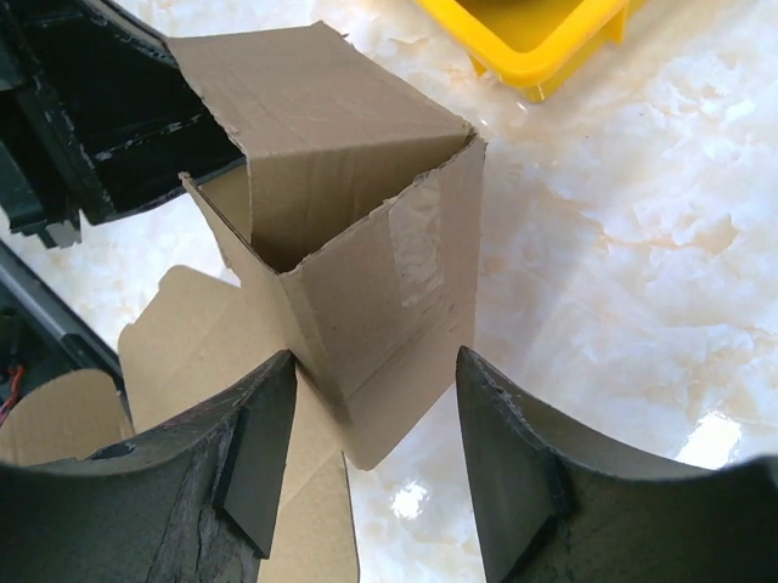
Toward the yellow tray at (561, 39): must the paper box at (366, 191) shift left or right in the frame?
right

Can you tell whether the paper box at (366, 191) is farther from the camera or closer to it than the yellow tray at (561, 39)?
closer

